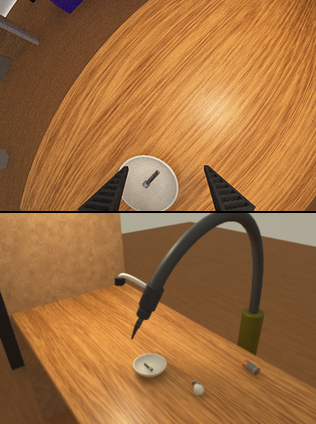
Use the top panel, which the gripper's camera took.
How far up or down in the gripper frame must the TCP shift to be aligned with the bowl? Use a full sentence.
Aligning the fingers with the bowl, as seen in the wrist camera, takes a vertical move of 10.5 cm down.
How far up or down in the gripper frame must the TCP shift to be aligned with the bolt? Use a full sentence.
Aligning the fingers with the bolt, as seen in the wrist camera, takes a vertical move of 8.1 cm down.
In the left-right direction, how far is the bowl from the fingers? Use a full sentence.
For the fingers to line up with the bowl, the hand should shift 1.5 cm to the left.
